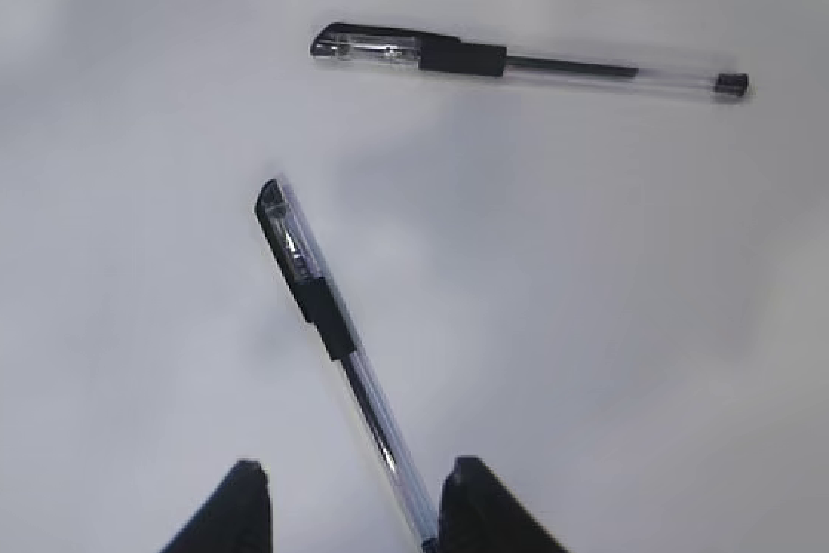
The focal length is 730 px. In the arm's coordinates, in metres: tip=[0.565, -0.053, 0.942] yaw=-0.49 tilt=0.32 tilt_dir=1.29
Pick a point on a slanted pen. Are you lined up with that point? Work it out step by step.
Slanted pen: at (343, 349)
Spot straight below the gripper: (371, 352)
Error right in the picture ≈ -0.009 m
Error up in the picture ≈ 0.003 m
Picture right, in the arm's axes = (cos(yaw), sin(yaw)) = (cos(-0.49), sin(-0.49)) = (0.882, -0.471)
Picture up, in the arm's axes = (-sin(yaw), cos(yaw)) = (0.471, 0.882)
Move = error right * picture right + error up * picture up = -0.009 * (0.882, -0.471) + 0.003 * (0.471, 0.882) = (-0.007, 0.007) m
New position = tip + move = (0.565, -0.053) + (-0.007, 0.007) = (0.558, -0.046) m
Distance to move = sqrt((-0.007)^2 + 0.007^2) = 0.010 m
Lined up (within 0.02 m)? 0.010 < 0.02, so yes
